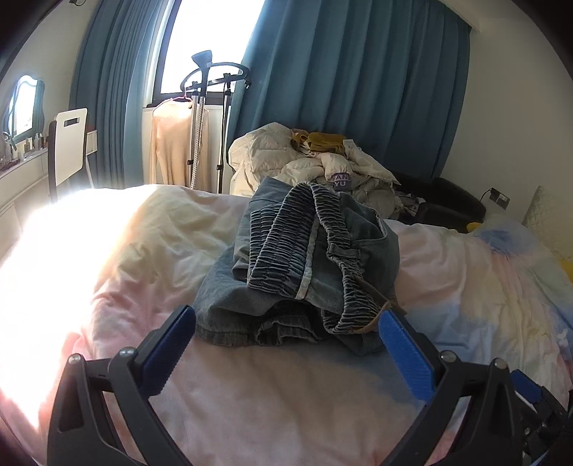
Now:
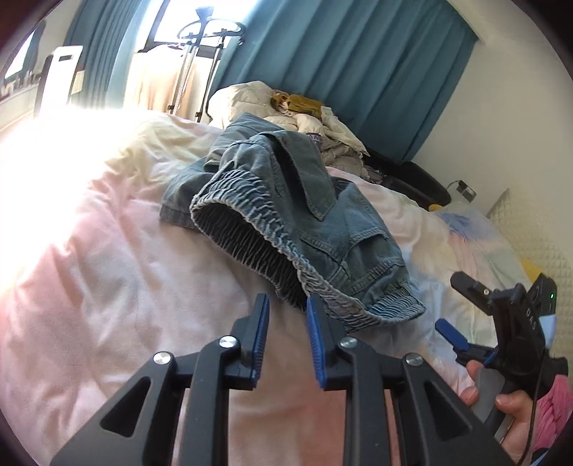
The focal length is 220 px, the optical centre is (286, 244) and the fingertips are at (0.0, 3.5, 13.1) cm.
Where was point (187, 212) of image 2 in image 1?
[222, 330]
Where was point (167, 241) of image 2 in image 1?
[205, 364]
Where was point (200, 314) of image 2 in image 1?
[250, 441]
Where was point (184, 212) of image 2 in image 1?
[218, 331]
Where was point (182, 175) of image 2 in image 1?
[210, 286]
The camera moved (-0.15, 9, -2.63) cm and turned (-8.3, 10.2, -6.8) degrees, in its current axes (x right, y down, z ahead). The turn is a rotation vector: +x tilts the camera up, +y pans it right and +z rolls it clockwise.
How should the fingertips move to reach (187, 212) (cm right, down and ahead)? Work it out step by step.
Match in image 1: (222, 330)
Lens distortion: too large to triangulate
Depth by eye ≈ 24.1 cm
Right of the camera ≈ -11.7 cm
Down from the camera ≈ -3.9 cm
Offset = (right, down, depth) − fingertips = (-11.7, -3.9, 24.1) − (0.0, 3.5, 13.1) = (-11.7, -7.4, 11.0) cm
Between the fingers? no
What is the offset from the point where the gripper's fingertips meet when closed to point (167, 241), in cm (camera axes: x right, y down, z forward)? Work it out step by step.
Match in image 1: (205, 364)
Lens distortion: too large to triangulate
Depth by eye ≈ 22.0 cm
Right of the camera ≈ -13.3 cm
Down from the camera ≈ -0.3 cm
Offset = (right, down, depth) − fingertips = (-13.3, -0.3, 22.0) − (0.0, 3.5, 13.1) = (-13.3, -3.8, 8.9) cm
Between the fingers? no
